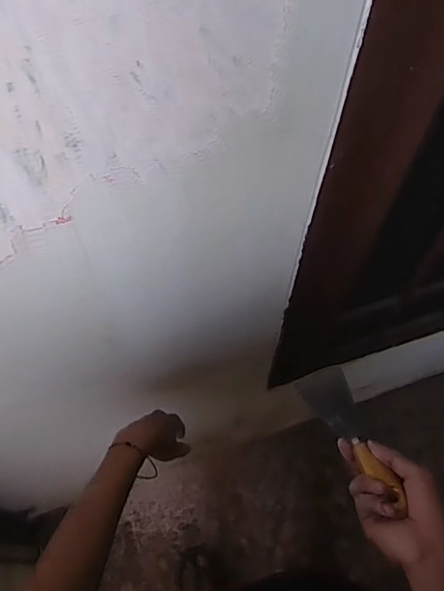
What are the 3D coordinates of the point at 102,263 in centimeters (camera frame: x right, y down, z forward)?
(-12.1, -3.3, 47.1)

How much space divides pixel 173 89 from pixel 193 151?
0.07m

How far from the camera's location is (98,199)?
404 mm

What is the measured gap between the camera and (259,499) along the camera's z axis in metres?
1.44

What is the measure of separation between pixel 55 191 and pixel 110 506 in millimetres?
345

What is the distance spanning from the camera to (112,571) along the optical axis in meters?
1.40

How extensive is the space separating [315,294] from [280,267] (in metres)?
0.12

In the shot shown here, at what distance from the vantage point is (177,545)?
1.39m

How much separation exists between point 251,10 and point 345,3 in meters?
0.07

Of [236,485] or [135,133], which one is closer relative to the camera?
[135,133]

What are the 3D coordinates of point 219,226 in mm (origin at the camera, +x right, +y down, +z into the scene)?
(-3, -75, 497)

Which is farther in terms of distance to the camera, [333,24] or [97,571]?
[97,571]

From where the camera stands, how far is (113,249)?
461mm

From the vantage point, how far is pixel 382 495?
1.528 ft

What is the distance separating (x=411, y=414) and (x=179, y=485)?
31.40 inches

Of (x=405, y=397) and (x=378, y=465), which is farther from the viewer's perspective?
(x=405, y=397)

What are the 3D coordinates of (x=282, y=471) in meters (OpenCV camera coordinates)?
(0.186, 0.541, 1.465)

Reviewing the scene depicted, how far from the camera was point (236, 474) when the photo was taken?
1494 millimetres

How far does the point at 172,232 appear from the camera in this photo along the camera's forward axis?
0.47m

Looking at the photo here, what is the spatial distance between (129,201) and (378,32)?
246 mm

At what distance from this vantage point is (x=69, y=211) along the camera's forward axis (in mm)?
407

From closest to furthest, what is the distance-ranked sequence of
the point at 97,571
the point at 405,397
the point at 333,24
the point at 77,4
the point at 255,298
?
the point at 77,4
the point at 333,24
the point at 97,571
the point at 255,298
the point at 405,397

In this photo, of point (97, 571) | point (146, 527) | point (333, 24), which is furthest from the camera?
point (146, 527)
